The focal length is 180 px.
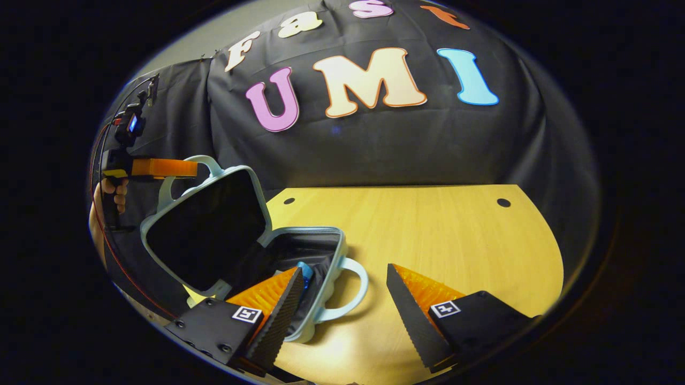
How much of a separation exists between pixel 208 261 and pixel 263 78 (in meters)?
0.817

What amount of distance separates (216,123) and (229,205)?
79.6 cm

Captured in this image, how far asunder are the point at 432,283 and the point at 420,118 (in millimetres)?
614

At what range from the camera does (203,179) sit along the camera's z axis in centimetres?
70.4

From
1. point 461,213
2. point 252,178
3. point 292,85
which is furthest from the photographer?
point 292,85

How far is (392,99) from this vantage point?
0.503m

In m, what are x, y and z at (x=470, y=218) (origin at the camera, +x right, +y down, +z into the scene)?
(0.388, 0.074, 0.414)

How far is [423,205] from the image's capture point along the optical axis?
532mm

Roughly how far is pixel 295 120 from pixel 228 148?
1.600 feet

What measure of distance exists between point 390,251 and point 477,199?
404 millimetres

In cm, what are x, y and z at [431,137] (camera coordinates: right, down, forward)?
(32.6, -24.9, 54.2)

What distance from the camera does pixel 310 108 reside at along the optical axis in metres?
0.581

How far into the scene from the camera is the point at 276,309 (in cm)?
7.6

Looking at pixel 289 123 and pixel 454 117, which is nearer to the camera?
pixel 454 117

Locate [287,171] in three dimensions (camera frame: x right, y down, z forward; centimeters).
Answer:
(-26.6, -13.8, 78.2)

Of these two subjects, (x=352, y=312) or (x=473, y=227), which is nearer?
(x=352, y=312)

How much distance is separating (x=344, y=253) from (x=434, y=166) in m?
0.503

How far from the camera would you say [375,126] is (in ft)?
1.893

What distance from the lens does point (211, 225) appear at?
0.271 m

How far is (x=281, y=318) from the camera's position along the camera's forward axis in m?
0.074

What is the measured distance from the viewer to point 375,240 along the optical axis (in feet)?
1.440

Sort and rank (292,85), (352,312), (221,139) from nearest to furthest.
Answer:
1. (352,312)
2. (292,85)
3. (221,139)

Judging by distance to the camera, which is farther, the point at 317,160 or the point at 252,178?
the point at 317,160
